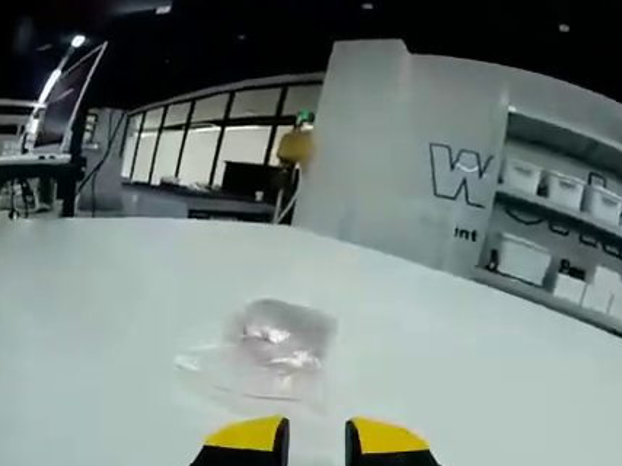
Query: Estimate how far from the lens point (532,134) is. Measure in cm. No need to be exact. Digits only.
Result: 181
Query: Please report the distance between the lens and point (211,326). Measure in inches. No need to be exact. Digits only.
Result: 9
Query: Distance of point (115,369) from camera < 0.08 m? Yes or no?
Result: No.
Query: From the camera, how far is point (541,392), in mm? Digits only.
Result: 202
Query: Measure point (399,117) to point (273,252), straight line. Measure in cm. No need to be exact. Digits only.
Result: 240
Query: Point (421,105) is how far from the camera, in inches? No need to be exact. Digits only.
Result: 98
